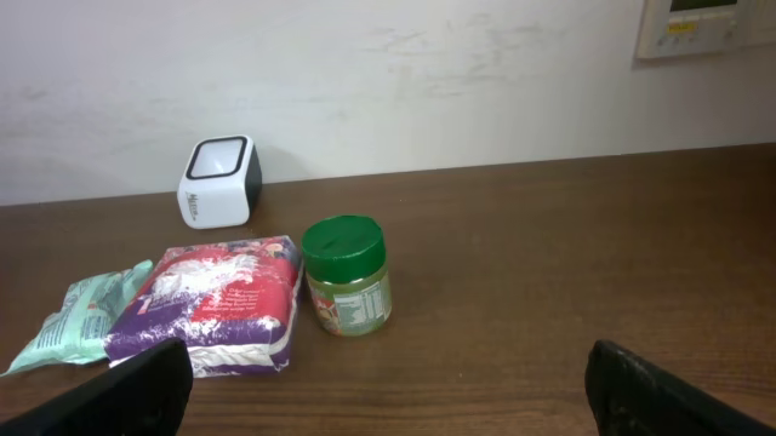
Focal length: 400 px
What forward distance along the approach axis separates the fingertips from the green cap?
20 centimetres.
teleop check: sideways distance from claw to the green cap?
3 centimetres to the left.
